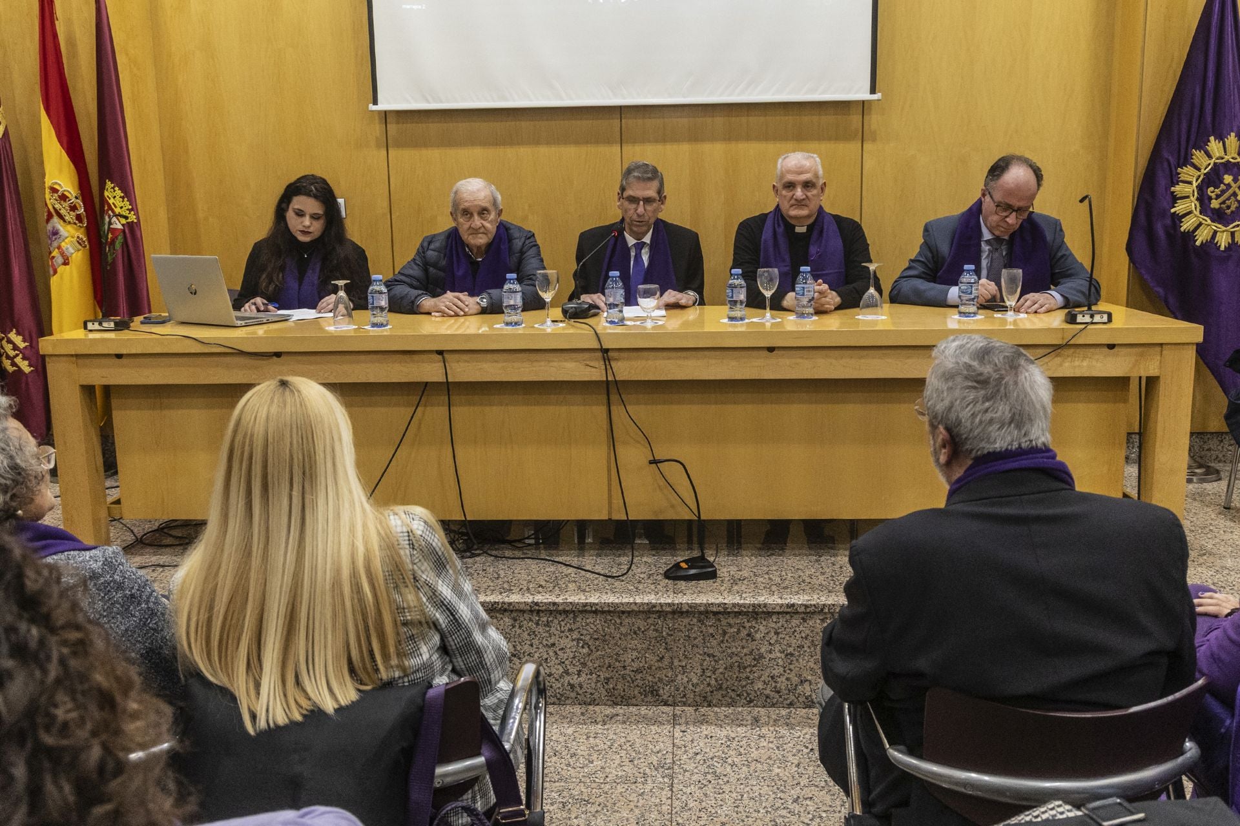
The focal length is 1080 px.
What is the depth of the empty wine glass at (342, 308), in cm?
340.8
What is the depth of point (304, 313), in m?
3.770
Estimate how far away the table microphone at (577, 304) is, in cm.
346.3
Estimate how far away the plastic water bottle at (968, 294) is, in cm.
331.8
